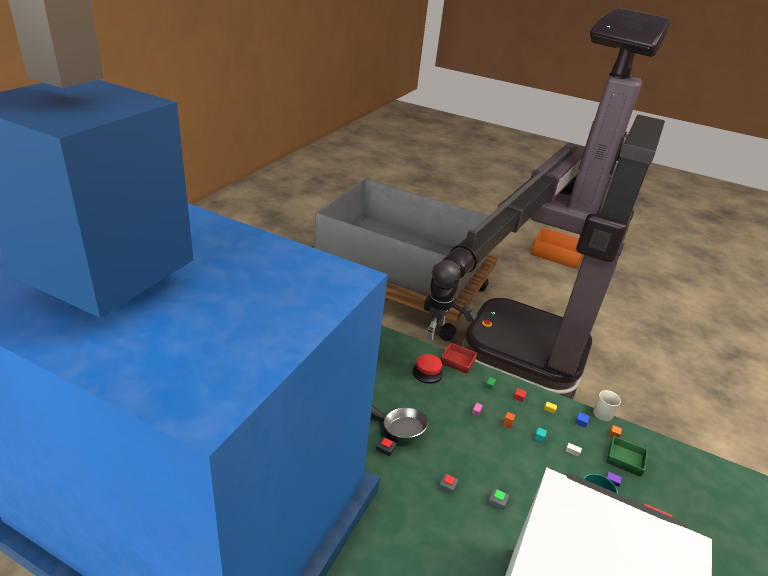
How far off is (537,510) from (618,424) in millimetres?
701

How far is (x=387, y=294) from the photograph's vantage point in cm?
308.7

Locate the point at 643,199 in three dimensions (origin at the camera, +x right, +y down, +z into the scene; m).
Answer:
(2.222, -0.758, 4.944)

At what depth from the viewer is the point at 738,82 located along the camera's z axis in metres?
6.635

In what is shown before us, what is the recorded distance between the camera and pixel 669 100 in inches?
276.90

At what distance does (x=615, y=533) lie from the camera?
101.6cm

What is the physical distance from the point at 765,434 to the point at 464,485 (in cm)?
212.0

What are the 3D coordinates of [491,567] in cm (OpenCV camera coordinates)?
(23.1, 60.0, 123.9)

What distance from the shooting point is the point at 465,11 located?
24.958 ft

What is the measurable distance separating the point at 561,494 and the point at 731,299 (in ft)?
10.815

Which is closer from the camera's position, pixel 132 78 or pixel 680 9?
pixel 132 78

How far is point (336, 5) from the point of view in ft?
16.084

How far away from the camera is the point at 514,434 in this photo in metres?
1.558

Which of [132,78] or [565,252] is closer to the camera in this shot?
[132,78]

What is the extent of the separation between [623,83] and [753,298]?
2583 millimetres

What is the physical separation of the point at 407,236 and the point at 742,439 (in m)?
2.024

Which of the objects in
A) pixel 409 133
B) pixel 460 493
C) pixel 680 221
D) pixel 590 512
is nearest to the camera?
pixel 590 512

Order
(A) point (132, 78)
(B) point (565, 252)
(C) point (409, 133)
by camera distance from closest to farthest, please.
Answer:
(A) point (132, 78), (B) point (565, 252), (C) point (409, 133)

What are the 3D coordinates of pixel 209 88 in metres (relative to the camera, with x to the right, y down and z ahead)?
(-1.168, -1.335, 3.865)

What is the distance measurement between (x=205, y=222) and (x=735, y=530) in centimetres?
139.8

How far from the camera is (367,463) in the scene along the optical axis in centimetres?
143.2

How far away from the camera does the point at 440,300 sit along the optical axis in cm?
153.7

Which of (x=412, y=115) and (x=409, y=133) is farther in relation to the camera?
(x=412, y=115)
